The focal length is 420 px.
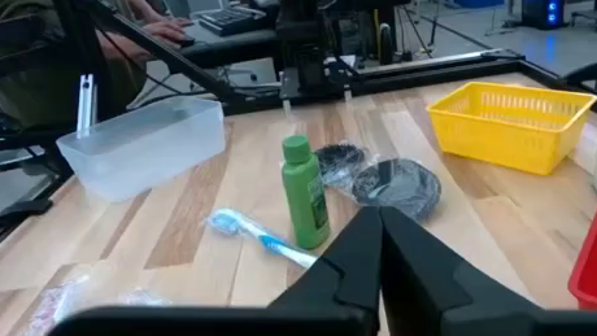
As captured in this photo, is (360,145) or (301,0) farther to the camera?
(301,0)

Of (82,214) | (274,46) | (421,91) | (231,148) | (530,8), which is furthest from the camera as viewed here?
(530,8)

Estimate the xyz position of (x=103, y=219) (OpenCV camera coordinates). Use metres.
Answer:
(-0.216, 0.057, 0.493)

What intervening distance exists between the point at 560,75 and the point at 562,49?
3.327 metres

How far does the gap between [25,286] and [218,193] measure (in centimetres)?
19.5

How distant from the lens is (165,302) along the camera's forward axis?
349 mm

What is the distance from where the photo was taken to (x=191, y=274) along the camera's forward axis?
375 mm

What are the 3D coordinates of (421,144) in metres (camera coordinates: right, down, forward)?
(0.155, -0.030, 0.519)

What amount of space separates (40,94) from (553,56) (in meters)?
3.507

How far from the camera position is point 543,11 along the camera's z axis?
12.592 feet

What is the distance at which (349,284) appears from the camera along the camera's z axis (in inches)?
2.53

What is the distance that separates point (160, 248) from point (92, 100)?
1.325 ft

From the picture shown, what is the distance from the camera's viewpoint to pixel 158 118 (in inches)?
25.57

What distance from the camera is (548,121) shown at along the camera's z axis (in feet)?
1.526

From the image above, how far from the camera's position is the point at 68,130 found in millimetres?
772

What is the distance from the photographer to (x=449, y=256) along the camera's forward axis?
0.238 ft

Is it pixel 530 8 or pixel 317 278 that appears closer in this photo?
pixel 317 278

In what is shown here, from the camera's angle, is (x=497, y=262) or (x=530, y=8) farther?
(x=530, y=8)

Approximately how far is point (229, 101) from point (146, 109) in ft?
0.487

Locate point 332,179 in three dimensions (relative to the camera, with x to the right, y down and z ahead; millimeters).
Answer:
(39, 13, 471)

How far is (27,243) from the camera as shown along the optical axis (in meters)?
0.476

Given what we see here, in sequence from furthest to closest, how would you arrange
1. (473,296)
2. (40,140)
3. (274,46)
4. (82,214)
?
1. (274,46)
2. (40,140)
3. (82,214)
4. (473,296)

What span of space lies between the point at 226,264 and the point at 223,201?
0.373ft
